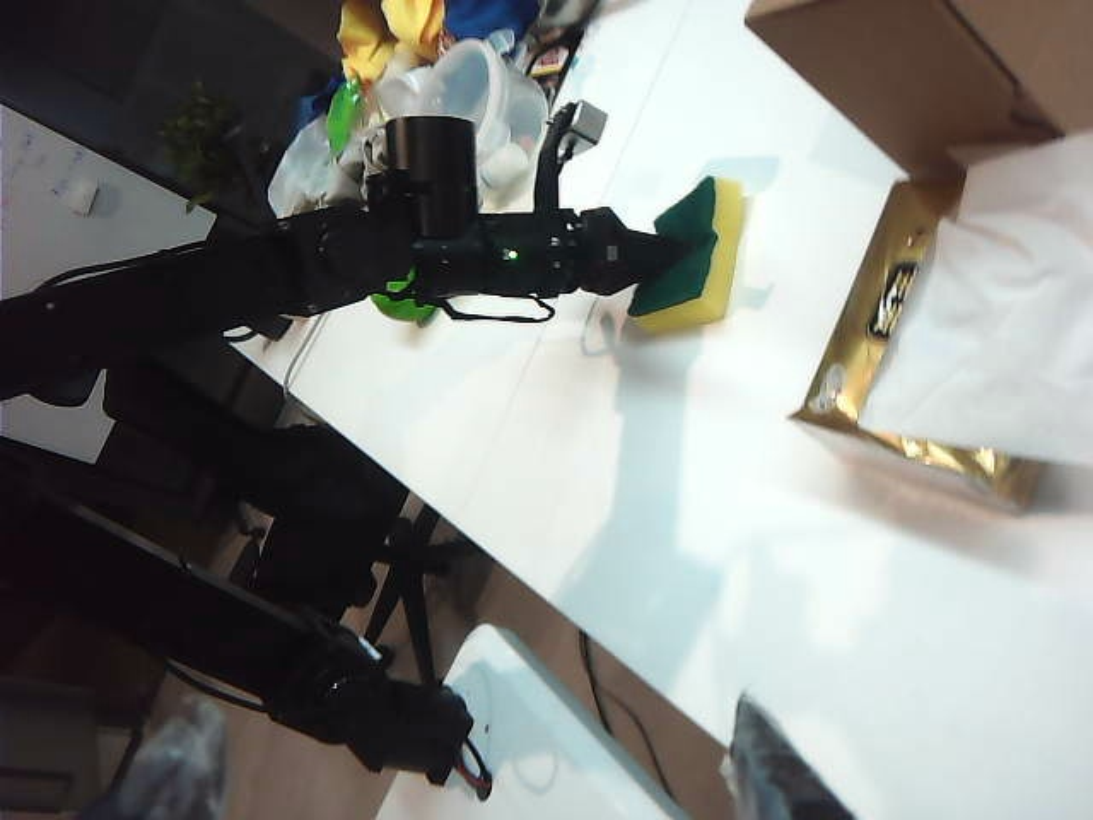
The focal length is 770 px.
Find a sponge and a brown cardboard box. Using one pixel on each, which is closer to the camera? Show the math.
Sponge: at (689, 294), depth ≈ 53.0 cm
Brown cardboard box: at (931, 76), depth ≈ 31.1 cm
Depths: 31.1 < 53.0
Closer to the camera: brown cardboard box
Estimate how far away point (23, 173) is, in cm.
305.6
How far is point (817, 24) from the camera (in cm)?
31.2
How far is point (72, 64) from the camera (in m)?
3.16
